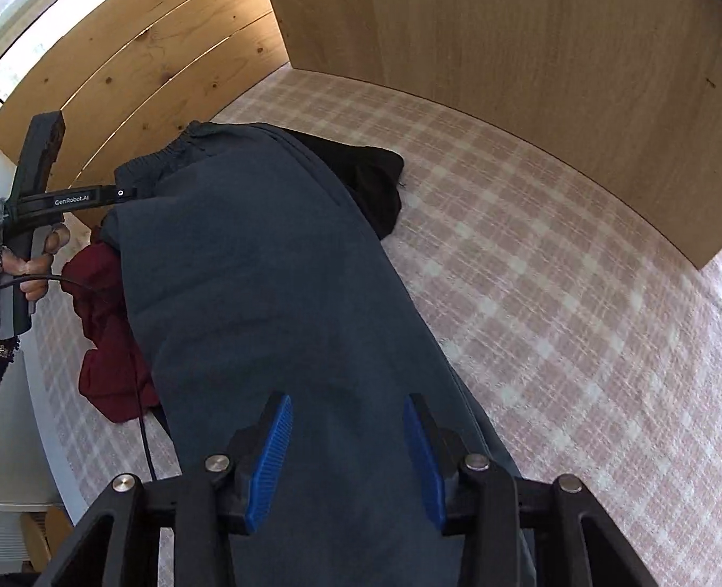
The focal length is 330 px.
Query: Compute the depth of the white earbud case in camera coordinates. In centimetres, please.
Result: no white earbud case in view
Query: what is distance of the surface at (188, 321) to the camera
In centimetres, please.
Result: 20.9
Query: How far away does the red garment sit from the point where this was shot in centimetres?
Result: 22.2
